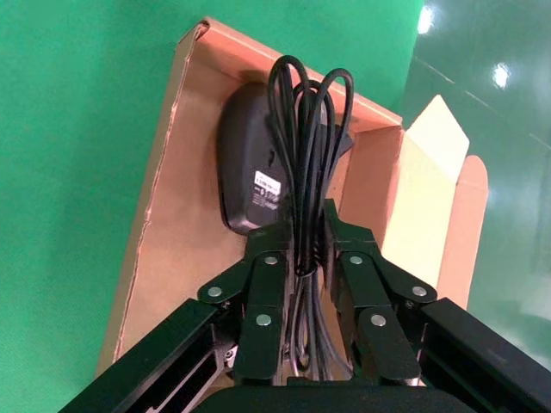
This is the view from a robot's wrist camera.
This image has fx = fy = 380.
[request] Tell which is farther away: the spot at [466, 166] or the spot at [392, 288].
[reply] the spot at [466, 166]
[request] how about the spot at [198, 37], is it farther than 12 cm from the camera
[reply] yes
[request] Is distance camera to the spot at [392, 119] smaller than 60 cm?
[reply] yes
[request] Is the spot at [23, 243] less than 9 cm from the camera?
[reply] no
